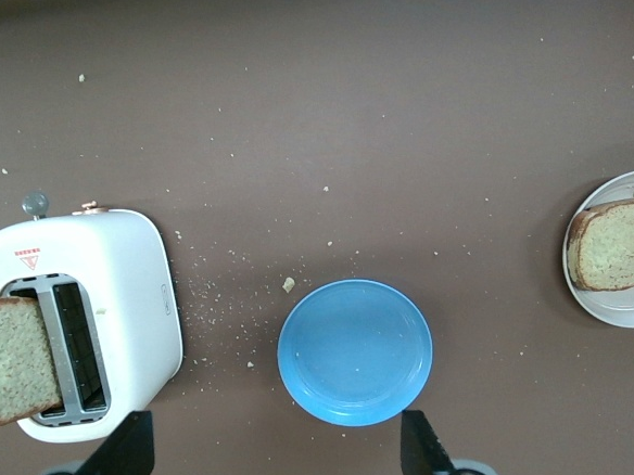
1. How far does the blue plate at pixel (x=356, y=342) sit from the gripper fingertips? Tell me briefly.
40.1 cm away.
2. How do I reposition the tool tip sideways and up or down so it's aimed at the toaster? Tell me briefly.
Jog 18.7 cm to the left and 3.9 cm up.
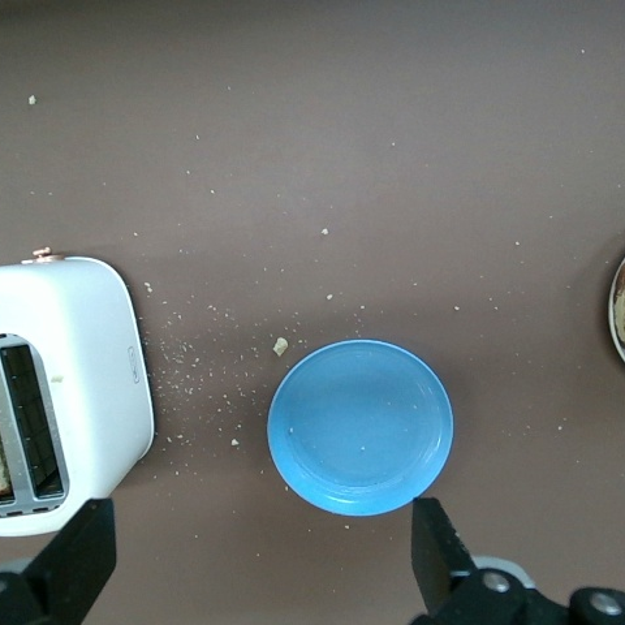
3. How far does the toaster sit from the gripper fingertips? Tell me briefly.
29.4 cm away.
